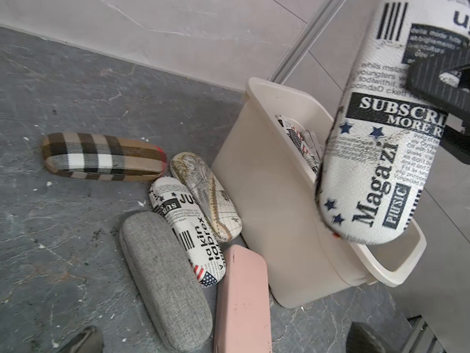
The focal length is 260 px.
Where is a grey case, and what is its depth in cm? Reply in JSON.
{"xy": [163, 275], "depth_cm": 29.4}
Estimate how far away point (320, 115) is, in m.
0.52
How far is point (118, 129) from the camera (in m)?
0.43
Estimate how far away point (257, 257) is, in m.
0.40
